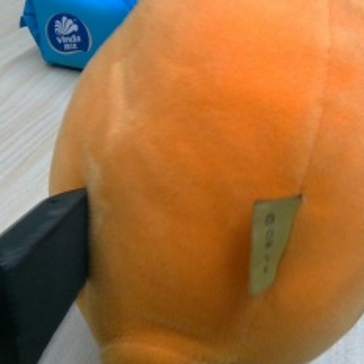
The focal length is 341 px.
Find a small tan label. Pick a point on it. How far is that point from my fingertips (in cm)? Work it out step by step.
Where the fingertips would meet: at (237, 201), depth ≈ 11.2 cm
Small tan label: at (270, 245), depth ≈ 6.5 cm
Ahead = object depth - fingertip depth = 6.5 - 11.2 = -4.7 cm
Right of the fingertips ≈ 0.2 cm
Down from the fingertips ≈ 0.6 cm
Total distance = √(ahead² + right² + down²) = √((-4.7)² + 0.2² + 0.6²) = 4.7 cm
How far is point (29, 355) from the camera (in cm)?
6.0
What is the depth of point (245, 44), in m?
0.064
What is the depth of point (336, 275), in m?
0.068
